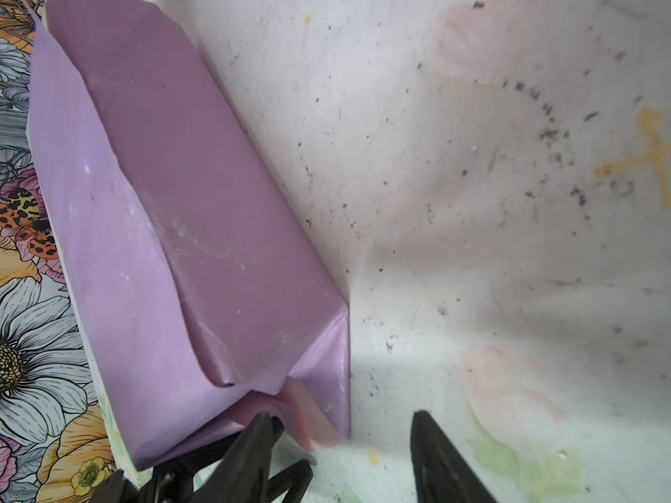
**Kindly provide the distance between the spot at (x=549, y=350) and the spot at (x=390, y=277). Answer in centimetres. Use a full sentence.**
The actual distance between the spot at (x=549, y=350) and the spot at (x=390, y=277) is close to 6.7 centimetres.

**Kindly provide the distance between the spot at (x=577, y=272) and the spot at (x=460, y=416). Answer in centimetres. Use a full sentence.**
The actual distance between the spot at (x=577, y=272) and the spot at (x=460, y=416) is close to 7.5 centimetres.

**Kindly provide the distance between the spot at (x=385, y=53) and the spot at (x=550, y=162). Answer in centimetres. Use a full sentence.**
The actual distance between the spot at (x=385, y=53) and the spot at (x=550, y=162) is close to 7.9 centimetres.

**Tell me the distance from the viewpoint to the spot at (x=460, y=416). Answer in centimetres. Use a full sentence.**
Seen from the camera, the spot at (x=460, y=416) lies at a depth of 12.4 centimetres.

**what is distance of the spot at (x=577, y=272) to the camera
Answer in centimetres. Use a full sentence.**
The distance between the lens and the spot at (x=577, y=272) is 9.4 centimetres.

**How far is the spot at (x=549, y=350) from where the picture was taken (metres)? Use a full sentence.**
The spot at (x=549, y=350) lies at roughly 0.101 metres from the camera.

